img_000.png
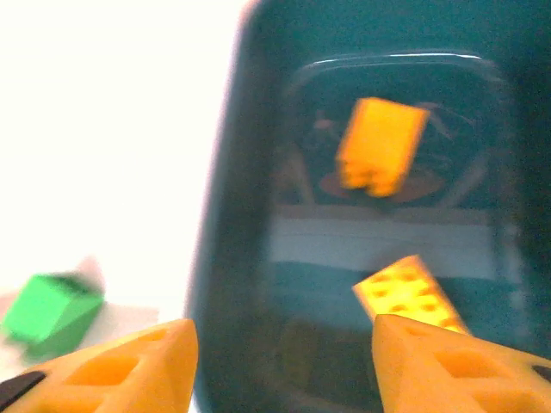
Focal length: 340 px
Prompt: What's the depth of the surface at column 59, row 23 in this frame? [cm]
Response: 30.7

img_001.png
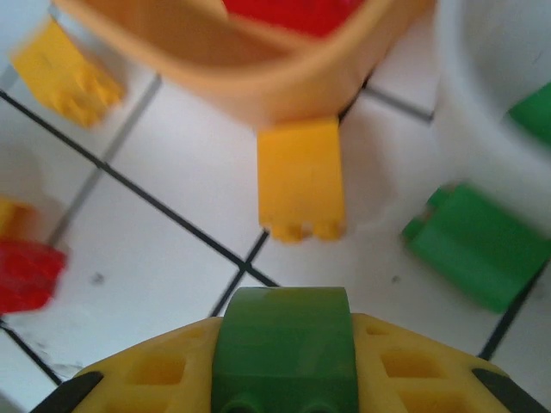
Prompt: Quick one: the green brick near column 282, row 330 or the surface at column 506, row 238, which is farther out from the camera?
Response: surface at column 506, row 238

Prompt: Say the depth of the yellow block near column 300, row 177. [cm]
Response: 12.6

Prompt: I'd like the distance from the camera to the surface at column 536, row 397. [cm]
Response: 12.3

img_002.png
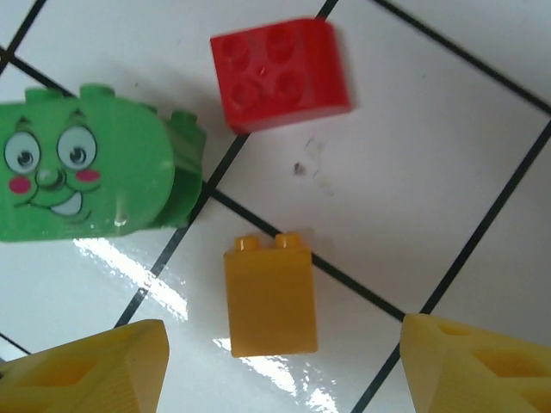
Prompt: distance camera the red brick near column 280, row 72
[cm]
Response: 11.6

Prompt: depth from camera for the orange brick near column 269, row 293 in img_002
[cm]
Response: 12.1

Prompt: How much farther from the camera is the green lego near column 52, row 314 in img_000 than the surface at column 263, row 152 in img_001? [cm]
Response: 5.8

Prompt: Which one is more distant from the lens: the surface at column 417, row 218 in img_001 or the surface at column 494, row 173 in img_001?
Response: surface at column 417, row 218 in img_001

